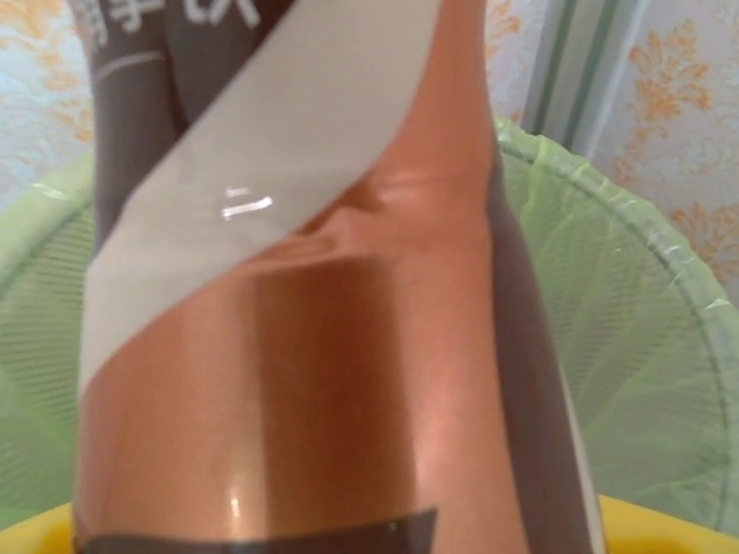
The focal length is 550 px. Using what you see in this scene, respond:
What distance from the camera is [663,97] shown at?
29.4cm

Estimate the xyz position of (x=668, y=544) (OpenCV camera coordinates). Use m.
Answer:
(0.037, 0.034, 0.067)

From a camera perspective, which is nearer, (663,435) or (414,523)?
(414,523)

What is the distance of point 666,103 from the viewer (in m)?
0.293

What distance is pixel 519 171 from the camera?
0.827ft

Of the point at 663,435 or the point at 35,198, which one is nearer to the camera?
the point at 663,435

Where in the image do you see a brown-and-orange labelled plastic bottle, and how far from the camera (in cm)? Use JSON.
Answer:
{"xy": [335, 383], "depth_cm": 5.2}

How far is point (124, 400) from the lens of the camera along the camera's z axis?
0.176ft

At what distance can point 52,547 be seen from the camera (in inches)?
2.55

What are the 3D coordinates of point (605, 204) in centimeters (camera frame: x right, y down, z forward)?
(9.8, -3.0, 22.7)

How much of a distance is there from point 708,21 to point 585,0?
61mm

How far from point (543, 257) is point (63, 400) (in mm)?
217

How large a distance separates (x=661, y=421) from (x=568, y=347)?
7.9cm

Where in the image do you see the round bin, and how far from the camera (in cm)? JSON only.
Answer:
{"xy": [700, 383], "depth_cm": 17.6}

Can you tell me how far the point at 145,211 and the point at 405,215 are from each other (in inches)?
1.09

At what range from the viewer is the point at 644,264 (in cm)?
21.3

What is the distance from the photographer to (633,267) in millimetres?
218

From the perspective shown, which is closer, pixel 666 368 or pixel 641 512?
pixel 641 512

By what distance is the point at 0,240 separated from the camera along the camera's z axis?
0.660 feet
